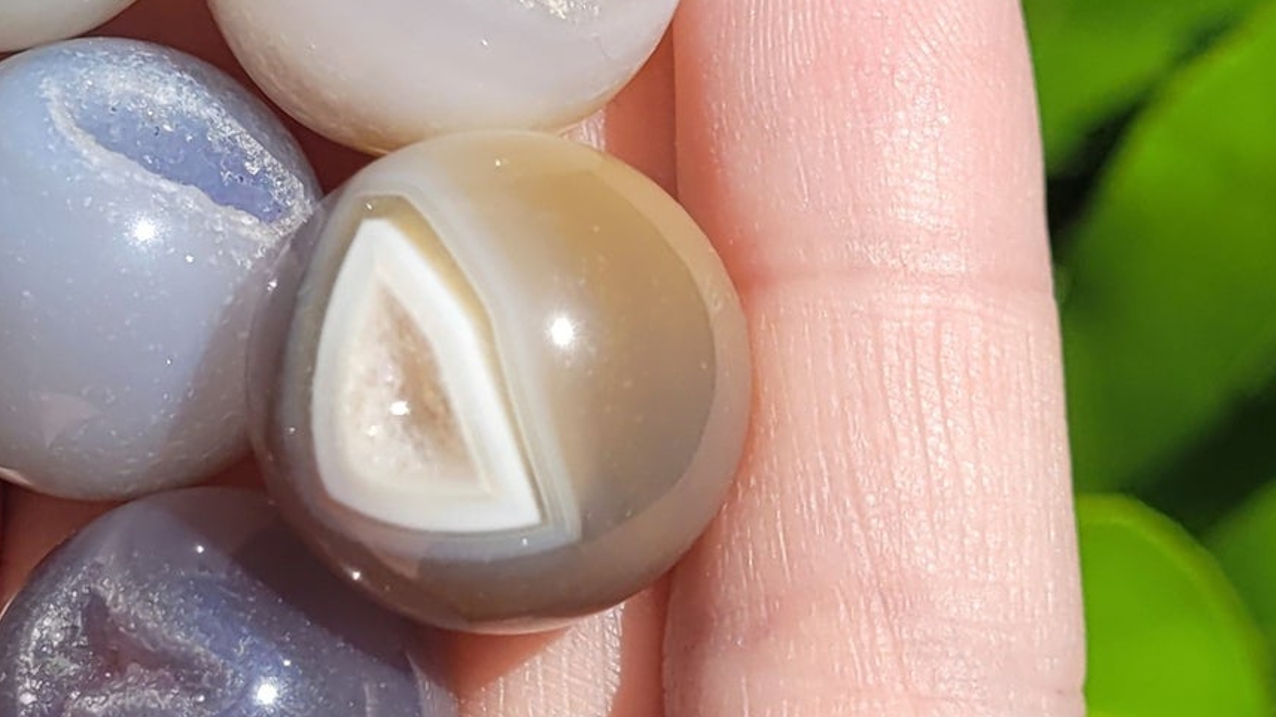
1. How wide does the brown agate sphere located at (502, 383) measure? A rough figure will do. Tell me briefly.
20 millimeters wide.
